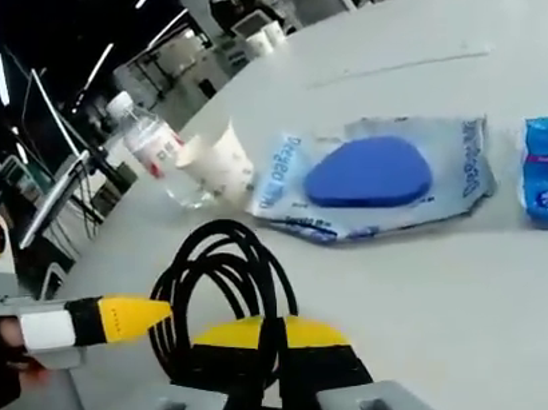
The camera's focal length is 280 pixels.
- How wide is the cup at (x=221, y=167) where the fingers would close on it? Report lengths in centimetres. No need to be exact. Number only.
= 6
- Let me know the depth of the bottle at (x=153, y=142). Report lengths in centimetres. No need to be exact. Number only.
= 31
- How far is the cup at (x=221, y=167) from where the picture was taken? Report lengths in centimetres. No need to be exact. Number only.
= 27
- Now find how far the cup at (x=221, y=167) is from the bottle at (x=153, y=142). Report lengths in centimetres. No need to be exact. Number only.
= 10
